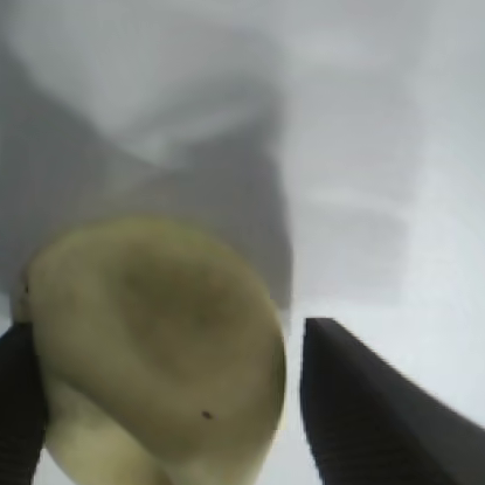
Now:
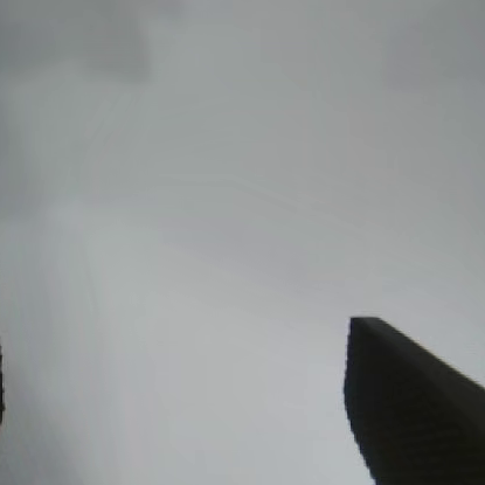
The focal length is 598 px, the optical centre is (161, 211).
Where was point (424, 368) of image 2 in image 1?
on the gripper
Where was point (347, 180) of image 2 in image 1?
out of view
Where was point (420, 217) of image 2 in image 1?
out of view
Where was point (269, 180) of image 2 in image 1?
out of view
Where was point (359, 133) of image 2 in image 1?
out of view
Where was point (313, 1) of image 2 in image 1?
out of view
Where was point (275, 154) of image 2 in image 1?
out of view
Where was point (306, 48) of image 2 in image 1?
out of view
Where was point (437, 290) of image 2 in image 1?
out of view
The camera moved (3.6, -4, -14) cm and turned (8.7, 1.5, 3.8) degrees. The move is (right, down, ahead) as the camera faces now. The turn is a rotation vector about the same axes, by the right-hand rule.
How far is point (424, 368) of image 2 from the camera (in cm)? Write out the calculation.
In image 1: it moves with the camera, so can't triangulate
Depth ~ 9.6 cm
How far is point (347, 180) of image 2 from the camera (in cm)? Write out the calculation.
In image 1: out of view, so can't triangulate
Depth ~ 29.8 cm
